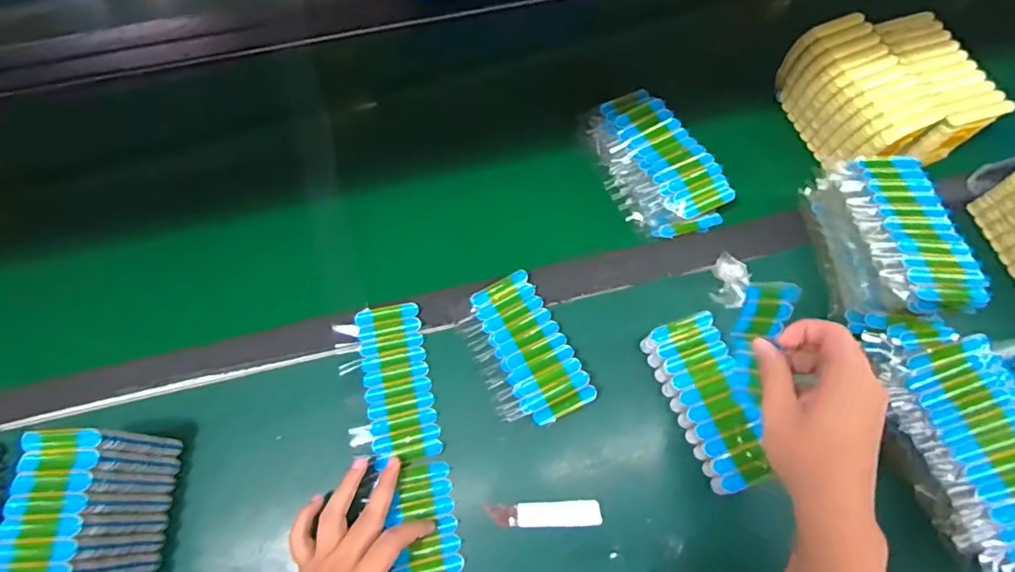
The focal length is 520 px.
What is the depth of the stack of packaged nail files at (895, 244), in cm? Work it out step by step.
Opposite edges: (801, 191), (988, 302)
Actual span across the line of sight ≈ 21.6 cm
Span in pixels = √((988 - 801)² + (302 - 191)²) = 217 px
Depth = focal length · actual span / span in pixels = 520 · 21.6 / 217 = 51.8 cm
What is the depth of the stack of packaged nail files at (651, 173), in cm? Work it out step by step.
Opposite edges: (611, 99), (702, 231)
Actual span across the line of sight ≈ 18.0 cm
Span in pixels = √((702 - 611)² + (231 - 99)²) = 160 px
Depth = focal length · actual span / span in pixels = 520 · 18.0 / 160 = 58.5 cm
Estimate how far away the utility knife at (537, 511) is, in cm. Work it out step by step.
Opposite edges: (489, 517), (601, 512)
Actual span across the line of sight ≈ 9.9 cm
Span in pixels = √((601 - 489)² + (517 - 512)²) = 112 px
Depth = focal length · actual span / span in pixels = 520 · 9.9 / 112 = 46.0 cm
